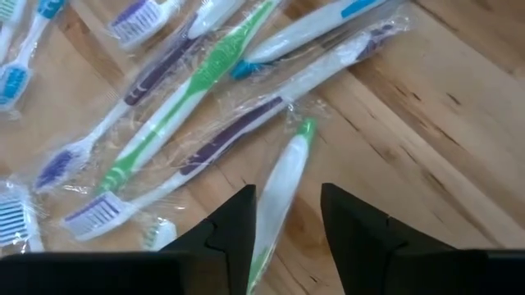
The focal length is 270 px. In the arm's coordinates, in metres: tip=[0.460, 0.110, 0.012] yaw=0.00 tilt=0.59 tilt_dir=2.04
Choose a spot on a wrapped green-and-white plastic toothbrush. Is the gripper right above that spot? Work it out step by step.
Wrapped green-and-white plastic toothbrush: at (282, 184)
Spot straight below the gripper: (299, 191)
Offset right in the picture ≈ -0.007 m
Offset up in the picture ≈ 0.003 m
Picture right, in the arm's axes = (cos(yaw), sin(yaw)) = (cos(0.00), sin(0.00)) = (1.000, 0.000)
Picture up, in the arm's axes = (-sin(yaw), cos(yaw)) = (0.000, 1.000)
Move = offset right * picture right + offset up * picture up = -0.007 * (1.000, 0.000) + 0.003 * (0.000, 1.000) = (-0.007, 0.003) m
Target = tip + move = (0.460, 0.110) + (-0.007, 0.003) = (0.453, 0.113) m
Length of the move = sqrt((-0.007)^2 + 0.003^2) = 0.008 m
Lined up (within 0.02 m)? 0.008 < 0.02, so yes
